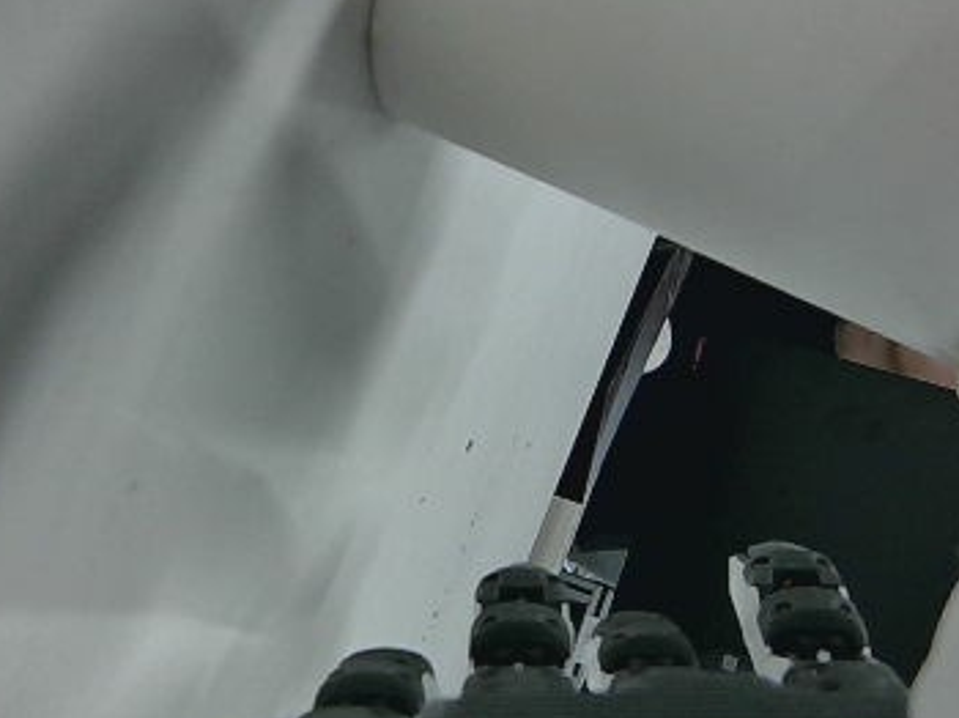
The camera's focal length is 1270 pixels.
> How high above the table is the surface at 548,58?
roughly 3.2 cm
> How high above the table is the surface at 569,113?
roughly 3.6 cm
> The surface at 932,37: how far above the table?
roughly 8.2 cm
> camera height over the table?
roughly 8.3 cm
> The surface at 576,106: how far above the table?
roughly 3.7 cm
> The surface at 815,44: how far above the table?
roughly 6.9 cm
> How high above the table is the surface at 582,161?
roughly 3.9 cm
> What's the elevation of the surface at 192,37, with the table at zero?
roughly 0.0 cm
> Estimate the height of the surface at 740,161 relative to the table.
roughly 6.3 cm
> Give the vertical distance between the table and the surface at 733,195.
roughly 6.3 cm
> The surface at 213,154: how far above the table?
roughly 0.0 cm
